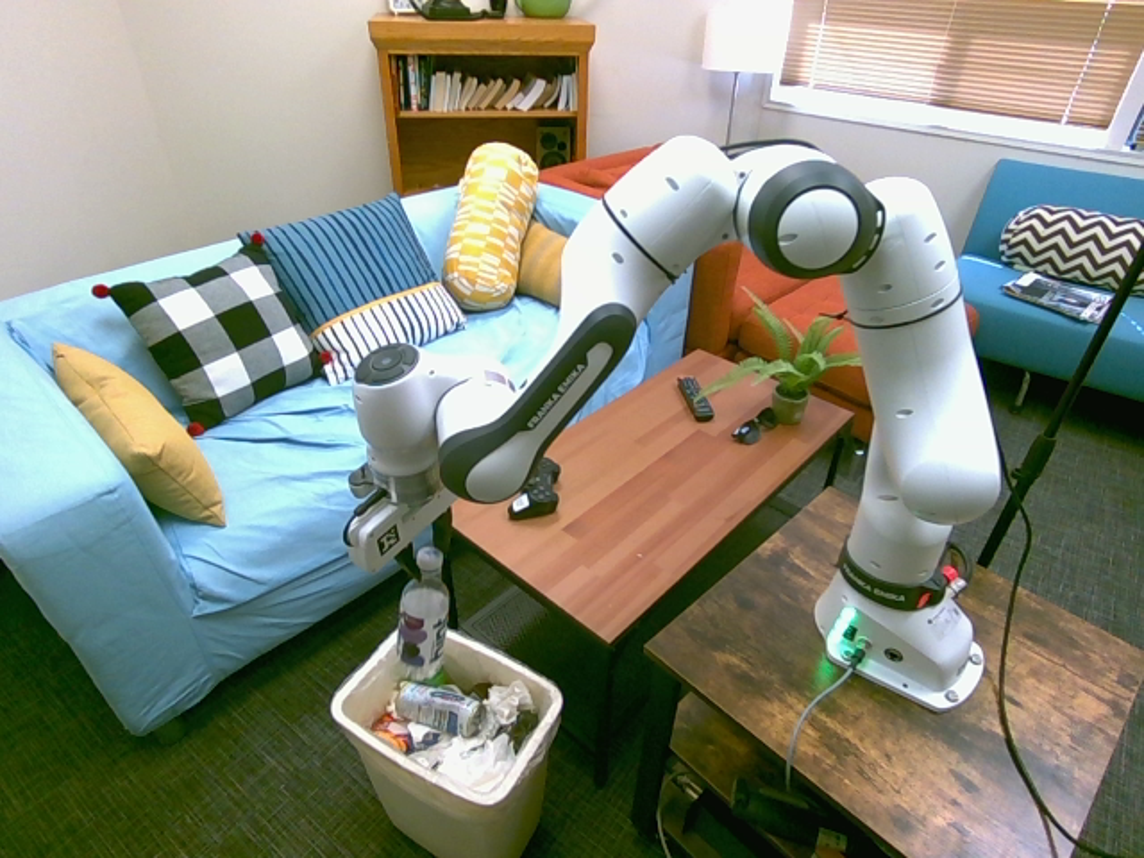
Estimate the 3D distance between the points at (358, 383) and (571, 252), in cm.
25.8
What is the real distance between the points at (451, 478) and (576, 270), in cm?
24.1
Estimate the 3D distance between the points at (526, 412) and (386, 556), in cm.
29.5
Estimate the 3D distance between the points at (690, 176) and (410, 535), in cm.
52.8
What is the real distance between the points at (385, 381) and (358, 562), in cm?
24.2
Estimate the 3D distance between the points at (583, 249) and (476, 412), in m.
0.20
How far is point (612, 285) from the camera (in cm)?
67.8
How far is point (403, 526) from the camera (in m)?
0.86
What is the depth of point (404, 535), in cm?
86.8
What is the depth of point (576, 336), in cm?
67.5
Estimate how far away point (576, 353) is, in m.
0.68
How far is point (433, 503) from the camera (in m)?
0.89
